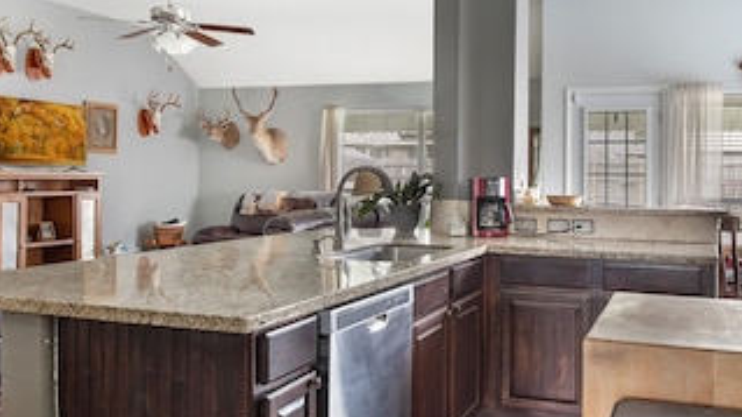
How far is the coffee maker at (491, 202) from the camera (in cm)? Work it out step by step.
Opposite edges: (491, 176), (491, 237)
Actual span ≈ 31.7 cm
Span in pixels = 237 − 176 = 61 px
Focal length ≈ 740 px
Distance = focal length × actual span / span in pixels = 740 × 31.7 / 61 = 384.6 cm
